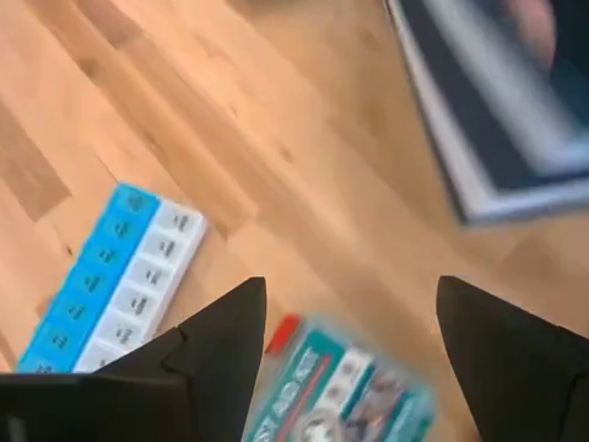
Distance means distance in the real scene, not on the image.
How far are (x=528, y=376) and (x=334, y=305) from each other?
0.298 metres

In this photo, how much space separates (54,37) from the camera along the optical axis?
481 mm

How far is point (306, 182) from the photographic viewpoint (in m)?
0.396

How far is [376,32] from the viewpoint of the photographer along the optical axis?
0.434 metres

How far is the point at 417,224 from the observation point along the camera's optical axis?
14.65 inches

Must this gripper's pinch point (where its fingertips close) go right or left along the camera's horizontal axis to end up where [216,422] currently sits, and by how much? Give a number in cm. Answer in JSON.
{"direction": "left", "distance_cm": 3.0}

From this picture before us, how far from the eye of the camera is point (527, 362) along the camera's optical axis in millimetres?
66

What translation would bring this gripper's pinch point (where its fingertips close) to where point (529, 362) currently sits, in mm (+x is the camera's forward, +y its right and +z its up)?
(-43, 24, -5)

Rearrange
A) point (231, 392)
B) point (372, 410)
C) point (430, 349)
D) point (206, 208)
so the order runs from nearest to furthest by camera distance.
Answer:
1. point (231, 392)
2. point (372, 410)
3. point (430, 349)
4. point (206, 208)

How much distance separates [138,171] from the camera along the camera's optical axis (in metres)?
0.419

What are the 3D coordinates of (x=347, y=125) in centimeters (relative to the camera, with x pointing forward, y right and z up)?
(40.8, 5.5, 9.8)

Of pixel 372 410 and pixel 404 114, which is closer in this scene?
pixel 372 410

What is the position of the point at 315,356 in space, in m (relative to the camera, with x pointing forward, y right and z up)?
(0.305, 0.017, -0.105)

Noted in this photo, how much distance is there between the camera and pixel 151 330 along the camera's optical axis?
349 millimetres

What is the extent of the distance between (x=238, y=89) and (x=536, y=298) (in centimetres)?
36.1

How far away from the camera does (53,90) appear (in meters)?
0.459

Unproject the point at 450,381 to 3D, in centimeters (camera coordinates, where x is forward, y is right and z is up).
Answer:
(33.2, 13.5, -13.8)

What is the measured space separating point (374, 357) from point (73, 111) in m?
0.408

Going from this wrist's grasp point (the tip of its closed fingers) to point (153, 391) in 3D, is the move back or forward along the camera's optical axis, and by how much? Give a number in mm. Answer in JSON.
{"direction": "back", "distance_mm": 60}

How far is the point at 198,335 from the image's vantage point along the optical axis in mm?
71

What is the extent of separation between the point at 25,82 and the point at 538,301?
1.923 feet

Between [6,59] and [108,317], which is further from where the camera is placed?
[6,59]

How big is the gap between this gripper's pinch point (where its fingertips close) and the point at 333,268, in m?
0.263

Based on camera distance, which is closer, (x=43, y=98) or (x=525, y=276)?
(x=525, y=276)

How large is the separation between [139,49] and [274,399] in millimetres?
403

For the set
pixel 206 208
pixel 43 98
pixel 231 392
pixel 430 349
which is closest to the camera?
pixel 231 392

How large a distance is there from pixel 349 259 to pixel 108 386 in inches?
13.33
